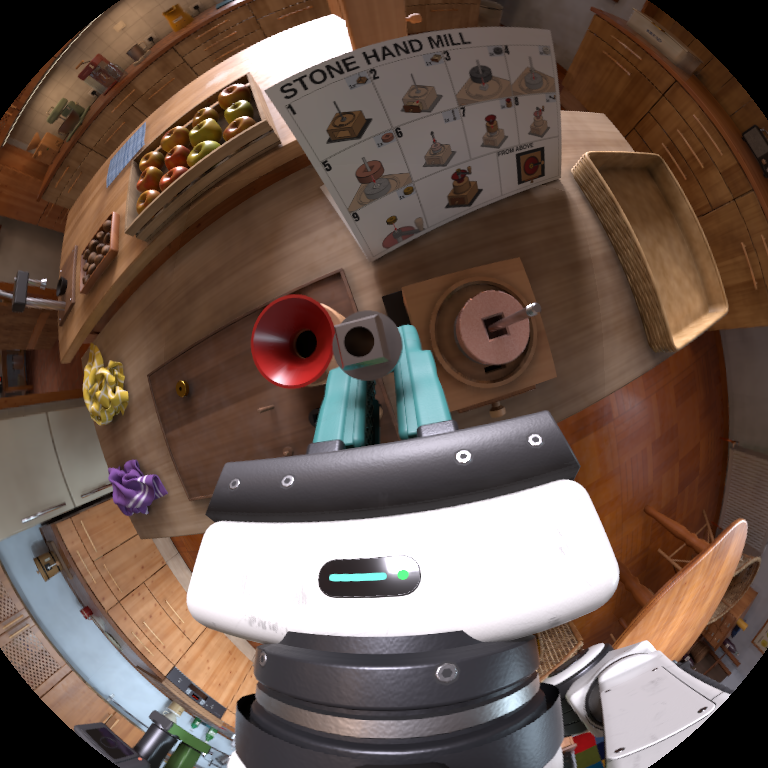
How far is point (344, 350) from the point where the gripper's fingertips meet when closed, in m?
0.072

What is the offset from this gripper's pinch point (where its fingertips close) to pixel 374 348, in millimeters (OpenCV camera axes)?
(-3, 7, -71)

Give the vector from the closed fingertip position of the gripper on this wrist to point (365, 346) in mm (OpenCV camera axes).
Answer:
(-8, 1, -35)

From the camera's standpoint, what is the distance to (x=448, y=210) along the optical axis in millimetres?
376

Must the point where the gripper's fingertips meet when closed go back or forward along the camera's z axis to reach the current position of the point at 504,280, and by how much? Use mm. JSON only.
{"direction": "forward", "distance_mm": 157}

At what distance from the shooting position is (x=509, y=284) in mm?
309

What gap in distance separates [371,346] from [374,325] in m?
0.050

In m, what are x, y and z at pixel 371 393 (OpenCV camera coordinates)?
(-0.006, 0.005, 0.137)

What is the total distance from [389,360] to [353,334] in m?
0.014

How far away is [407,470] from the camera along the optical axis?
6.1 centimetres

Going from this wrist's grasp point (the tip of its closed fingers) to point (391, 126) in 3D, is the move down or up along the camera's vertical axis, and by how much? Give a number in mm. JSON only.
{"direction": "up", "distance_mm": 296}

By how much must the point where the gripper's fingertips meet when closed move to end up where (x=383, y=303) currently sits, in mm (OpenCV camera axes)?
(-1, -107, 269)

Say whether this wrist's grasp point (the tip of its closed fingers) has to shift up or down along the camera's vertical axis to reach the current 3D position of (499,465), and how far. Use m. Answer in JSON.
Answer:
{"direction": "down", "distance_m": 0.035}

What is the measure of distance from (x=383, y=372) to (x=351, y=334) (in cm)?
1.7

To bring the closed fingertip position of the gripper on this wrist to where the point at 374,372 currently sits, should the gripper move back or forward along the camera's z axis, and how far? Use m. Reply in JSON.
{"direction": "back", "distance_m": 0.058}

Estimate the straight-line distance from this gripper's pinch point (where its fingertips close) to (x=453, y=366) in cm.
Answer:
19.1

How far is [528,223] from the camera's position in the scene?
384 millimetres

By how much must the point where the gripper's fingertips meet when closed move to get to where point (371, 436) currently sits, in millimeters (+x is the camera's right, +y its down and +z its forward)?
(-5, 38, -40)

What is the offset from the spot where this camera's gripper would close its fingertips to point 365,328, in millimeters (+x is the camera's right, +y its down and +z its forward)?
(-6, 0, -68)

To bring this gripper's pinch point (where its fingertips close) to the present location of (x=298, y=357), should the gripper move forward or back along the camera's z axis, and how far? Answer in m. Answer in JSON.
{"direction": "forward", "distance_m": 0.205}
